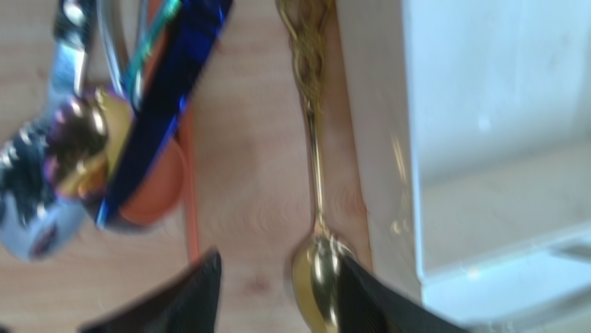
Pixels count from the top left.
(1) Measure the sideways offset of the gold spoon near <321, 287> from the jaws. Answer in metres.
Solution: Right by 0.024 m.
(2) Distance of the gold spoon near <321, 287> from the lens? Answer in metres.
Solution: 0.219 m.
